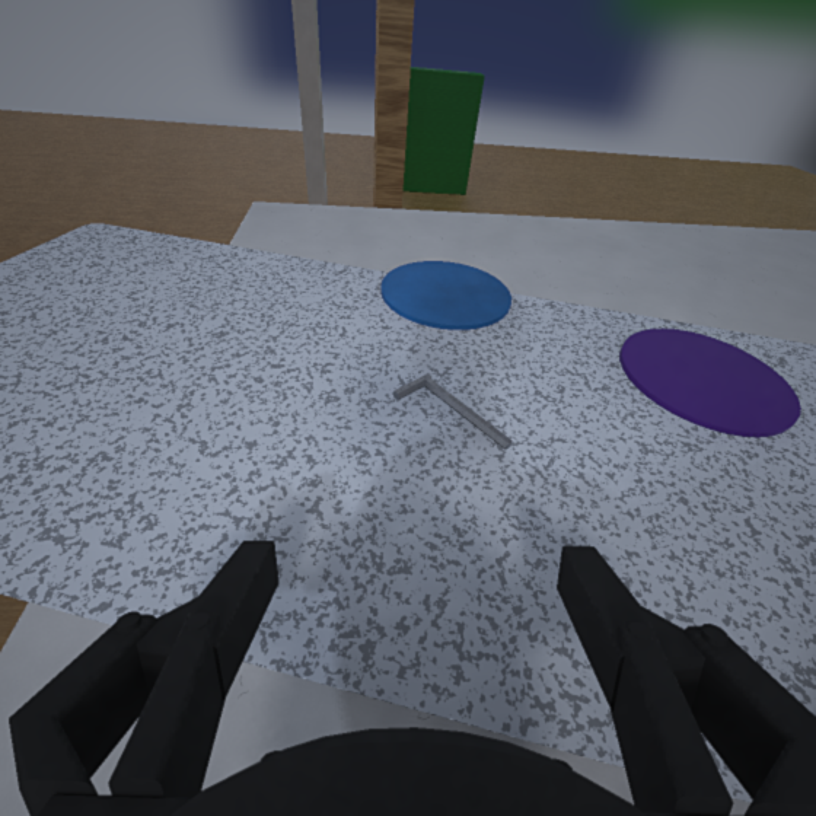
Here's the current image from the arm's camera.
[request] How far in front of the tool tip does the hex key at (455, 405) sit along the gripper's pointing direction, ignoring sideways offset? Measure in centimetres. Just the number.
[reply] 11.5
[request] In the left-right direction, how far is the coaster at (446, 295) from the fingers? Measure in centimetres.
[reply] right: 2.1
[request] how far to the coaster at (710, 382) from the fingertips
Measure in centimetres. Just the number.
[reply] 24.1
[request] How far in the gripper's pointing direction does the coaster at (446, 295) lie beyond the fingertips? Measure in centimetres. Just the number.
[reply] 22.6
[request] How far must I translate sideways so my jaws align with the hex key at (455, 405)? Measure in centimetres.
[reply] right: 2.0
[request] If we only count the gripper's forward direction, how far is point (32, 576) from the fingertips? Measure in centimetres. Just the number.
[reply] 1.9
